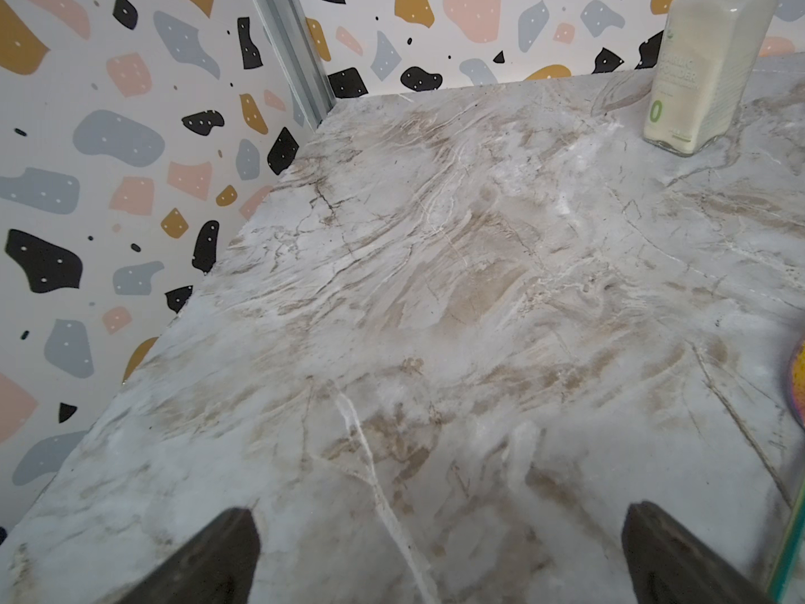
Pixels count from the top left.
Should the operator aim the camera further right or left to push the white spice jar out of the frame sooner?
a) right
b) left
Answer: b) left
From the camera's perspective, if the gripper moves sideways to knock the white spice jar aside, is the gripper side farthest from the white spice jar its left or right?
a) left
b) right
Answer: a) left
